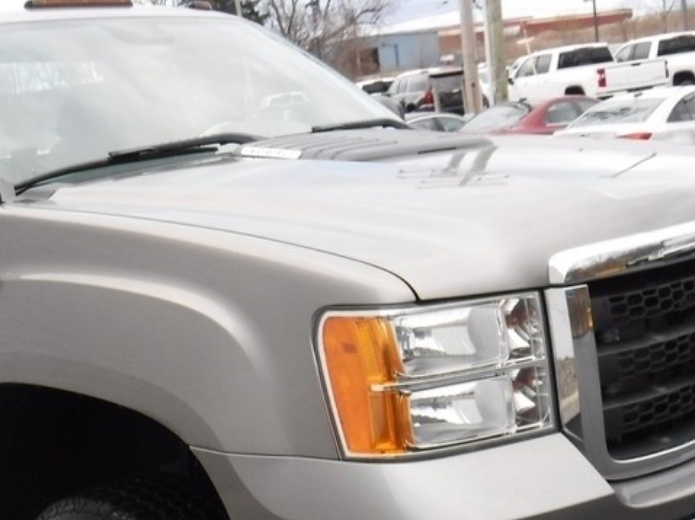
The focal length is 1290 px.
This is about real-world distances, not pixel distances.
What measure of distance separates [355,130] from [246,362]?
1.73 m

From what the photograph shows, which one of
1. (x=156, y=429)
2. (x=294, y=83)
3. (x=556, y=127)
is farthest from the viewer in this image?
(x=556, y=127)

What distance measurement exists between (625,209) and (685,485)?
0.55 meters

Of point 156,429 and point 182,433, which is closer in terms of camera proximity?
point 182,433

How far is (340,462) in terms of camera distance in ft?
7.39

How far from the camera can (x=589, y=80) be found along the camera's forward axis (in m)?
35.8

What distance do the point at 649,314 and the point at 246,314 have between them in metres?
0.79

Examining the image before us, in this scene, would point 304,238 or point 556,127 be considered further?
point 556,127

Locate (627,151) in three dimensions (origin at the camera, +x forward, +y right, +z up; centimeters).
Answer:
(325, 67, 26)

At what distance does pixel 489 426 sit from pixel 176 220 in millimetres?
797

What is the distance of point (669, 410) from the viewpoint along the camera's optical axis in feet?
8.48

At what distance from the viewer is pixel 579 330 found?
241 centimetres

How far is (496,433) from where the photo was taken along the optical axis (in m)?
2.31

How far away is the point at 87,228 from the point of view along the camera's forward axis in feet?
8.96

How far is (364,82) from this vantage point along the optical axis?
48.9 metres

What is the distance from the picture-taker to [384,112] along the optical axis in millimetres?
4292

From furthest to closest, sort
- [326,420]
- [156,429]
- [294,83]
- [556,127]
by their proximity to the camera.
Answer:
[556,127] > [294,83] > [156,429] > [326,420]

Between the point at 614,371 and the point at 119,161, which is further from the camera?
the point at 119,161

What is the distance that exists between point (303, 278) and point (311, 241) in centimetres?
14

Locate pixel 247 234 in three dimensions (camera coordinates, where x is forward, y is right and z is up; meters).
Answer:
(2.52, -0.19, 0.05)

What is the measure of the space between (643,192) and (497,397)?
649mm

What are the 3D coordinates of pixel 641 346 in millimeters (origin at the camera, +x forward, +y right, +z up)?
(2517, 556, -167)

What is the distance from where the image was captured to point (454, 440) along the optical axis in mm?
2289
